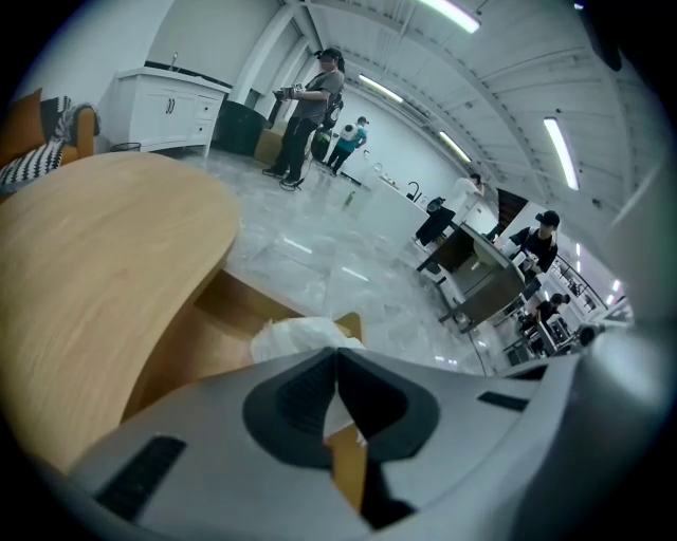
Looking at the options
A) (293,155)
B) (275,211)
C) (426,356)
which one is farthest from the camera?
(293,155)

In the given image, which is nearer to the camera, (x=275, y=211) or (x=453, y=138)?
(x=275, y=211)

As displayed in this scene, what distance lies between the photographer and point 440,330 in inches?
43.52

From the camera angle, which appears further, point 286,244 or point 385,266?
point 385,266

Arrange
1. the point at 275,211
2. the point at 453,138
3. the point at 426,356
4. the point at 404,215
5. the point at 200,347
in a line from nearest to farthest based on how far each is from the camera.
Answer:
the point at 200,347 → the point at 426,356 → the point at 275,211 → the point at 404,215 → the point at 453,138

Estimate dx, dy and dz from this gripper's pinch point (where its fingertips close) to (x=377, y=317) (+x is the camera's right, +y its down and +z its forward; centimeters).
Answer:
(22.5, 22.3, 76.0)

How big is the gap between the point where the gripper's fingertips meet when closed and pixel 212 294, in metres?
0.209

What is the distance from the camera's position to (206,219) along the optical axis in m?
0.155

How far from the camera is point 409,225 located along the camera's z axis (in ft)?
6.121

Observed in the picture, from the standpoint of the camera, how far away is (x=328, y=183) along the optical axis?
9.075 feet

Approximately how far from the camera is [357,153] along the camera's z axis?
4.109m

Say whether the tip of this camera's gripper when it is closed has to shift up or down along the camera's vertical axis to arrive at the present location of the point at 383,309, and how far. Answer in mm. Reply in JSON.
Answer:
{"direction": "down", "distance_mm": 196}

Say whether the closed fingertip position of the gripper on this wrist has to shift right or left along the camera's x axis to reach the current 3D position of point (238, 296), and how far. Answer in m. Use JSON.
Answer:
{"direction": "left", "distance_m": 0.144}

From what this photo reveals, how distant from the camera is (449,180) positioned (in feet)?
13.149

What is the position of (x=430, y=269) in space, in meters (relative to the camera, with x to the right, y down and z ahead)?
(1.296, 0.012, 2.018)

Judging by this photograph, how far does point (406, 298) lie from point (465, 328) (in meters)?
0.774

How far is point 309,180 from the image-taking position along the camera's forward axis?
7.570ft

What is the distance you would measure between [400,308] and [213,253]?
112.2 cm

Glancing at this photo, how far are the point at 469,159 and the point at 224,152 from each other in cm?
546.1

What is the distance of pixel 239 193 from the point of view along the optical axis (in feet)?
3.505

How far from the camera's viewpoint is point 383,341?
76.3 cm

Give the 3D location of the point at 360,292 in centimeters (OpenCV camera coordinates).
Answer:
(14.6, 14.1, 95.6)

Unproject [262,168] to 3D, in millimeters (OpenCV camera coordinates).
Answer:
(-942, -1297, 1745)

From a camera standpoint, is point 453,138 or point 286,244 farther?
point 453,138

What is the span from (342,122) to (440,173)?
336.6 centimetres

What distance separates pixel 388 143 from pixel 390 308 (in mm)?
4896

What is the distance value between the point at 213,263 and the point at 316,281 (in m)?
0.716
